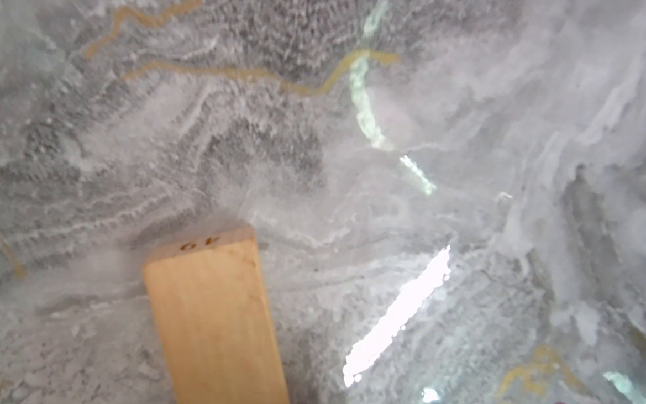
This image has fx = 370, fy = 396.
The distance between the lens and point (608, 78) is 10cm.
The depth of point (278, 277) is 9cm.
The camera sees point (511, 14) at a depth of 10cm.
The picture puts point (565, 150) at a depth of 10cm.
